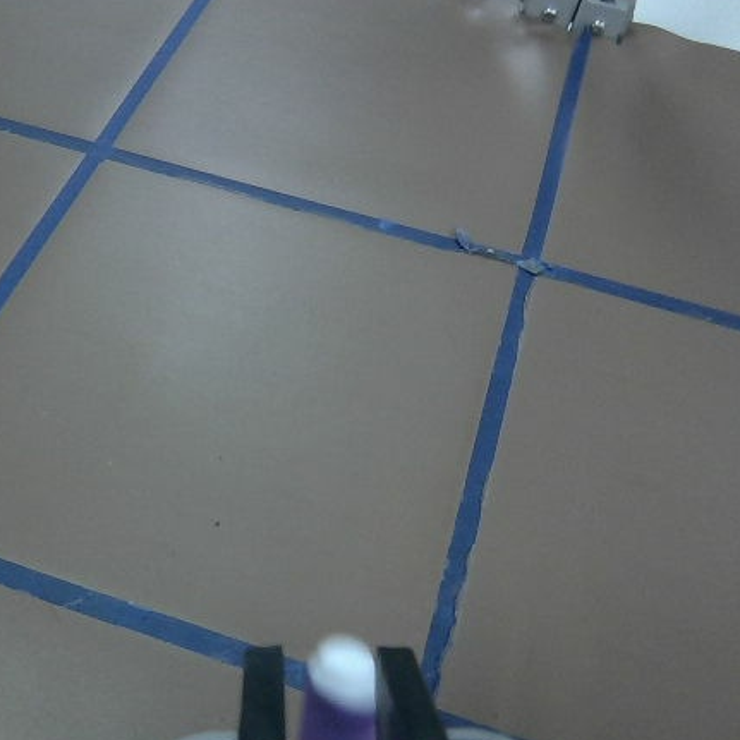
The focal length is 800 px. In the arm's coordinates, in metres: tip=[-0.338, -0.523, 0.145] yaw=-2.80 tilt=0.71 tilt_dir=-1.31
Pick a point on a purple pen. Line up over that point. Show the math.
Purple pen: at (340, 703)
Spot straight below the gripper: (324, 706)
Error right in the picture ≈ 0.003 m
Error up in the picture ≈ 0.001 m
Picture right, in the arm's axes = (cos(yaw), sin(yaw)) = (cos(-2.80), sin(-2.80)) = (-0.942, -0.335)
Picture up, in the arm's axes = (-sin(yaw), cos(yaw)) = (0.335, -0.942)
Move = error right × picture right + error up × picture up = 0.003 × (-0.942, -0.335) + 0.001 × (0.335, -0.942) = (-0.002, -0.002) m
New position = tip + move = (-0.338, -0.523) + (-0.002, -0.002) = (-0.340, -0.525) m
Distance to move = √((-0.002)² + (-0.002)²) = 0.003 m
Lined up already (within 0.02 m)? 0.003 < 0.02, so yes
